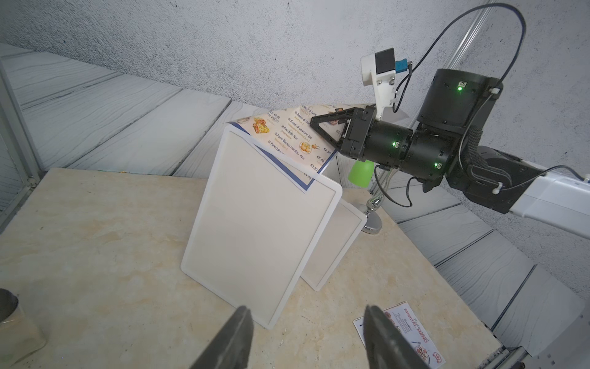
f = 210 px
What's the vertical direction in the image for the gripper to retreat from the bowed cream menu @ [287, 136]? Format: JSON
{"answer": "down"}

If you start at the bowed cream menu @ [287, 136] and move toward the rack @ [261, 207] in the picture, do you go down or up? Format: JSON
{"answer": "down"}

Does the bowed cream menu @ [287, 136] lie to the right of the gripper in the frame? Format: JSON
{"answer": false}

